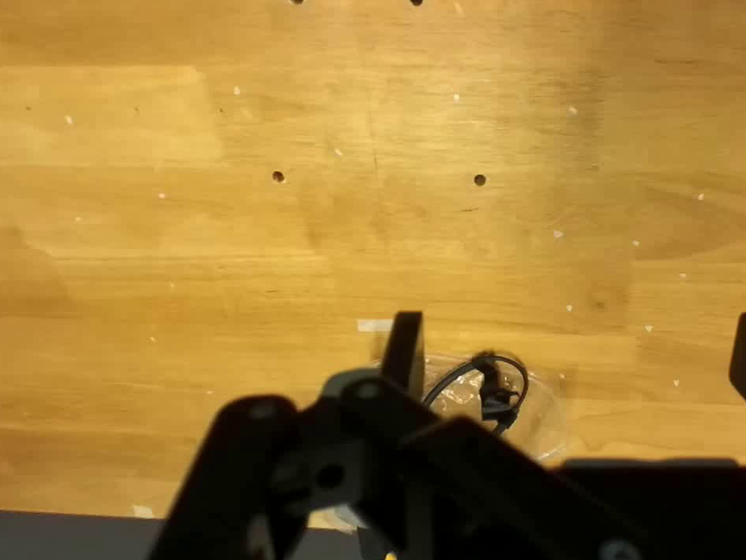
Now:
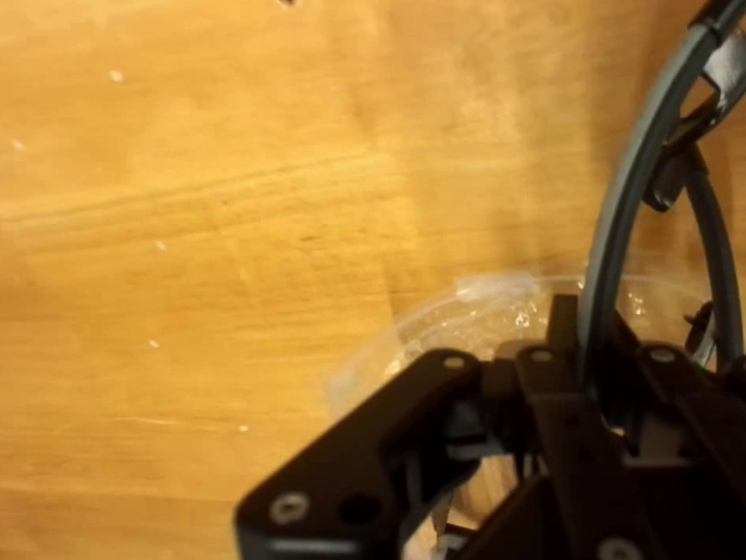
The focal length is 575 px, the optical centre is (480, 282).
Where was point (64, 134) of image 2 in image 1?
[114, 217]
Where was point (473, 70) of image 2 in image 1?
[376, 227]
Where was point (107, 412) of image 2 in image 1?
[106, 379]
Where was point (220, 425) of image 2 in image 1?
[193, 390]
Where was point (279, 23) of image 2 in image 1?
[271, 189]
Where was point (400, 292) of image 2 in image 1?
[324, 324]
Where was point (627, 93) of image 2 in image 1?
[450, 249]
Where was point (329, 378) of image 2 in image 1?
[274, 367]
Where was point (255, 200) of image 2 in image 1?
[241, 269]
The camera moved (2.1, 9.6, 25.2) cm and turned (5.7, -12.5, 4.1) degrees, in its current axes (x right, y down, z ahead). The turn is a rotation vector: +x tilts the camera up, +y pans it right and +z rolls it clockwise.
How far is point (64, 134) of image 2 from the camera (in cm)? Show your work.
In image 1: (114, 217)
Lens distortion: small
With the camera's turn undone = (114, 217) rotated by (-5.7, 12.5, -4.1) degrees = (271, 298)
Shift in x = 271 - 64 = 207 px
Pixels from centre = 271 - 480 = -209 px
Depth = (focal length * move right - pixels from centre * move ahead) / shift = (575 * 2.1 - (-209) * 25.2) / 207 = (1207.5 - (-5266.8)) / 207 = 6474.3 / 207 = 31.3 cm
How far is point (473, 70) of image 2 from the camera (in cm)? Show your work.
In image 1: (376, 227)
Lens distortion: small
With the camera's turn undone = (376, 227) rotated by (-5.7, 12.5, -4.1) degrees = (501, 288)
Shift in y = 288 - 70 = 218 px
Pixels from centre = 288 - 282 = 6 px
Depth = (focal length * move down - pixels from centre * move ahead) / shift = (575 * 9.6 - 6 * 25.2) / 218 = (5520 - 151.2) / 218 = 5368.8 / 218 = 24.6 cm
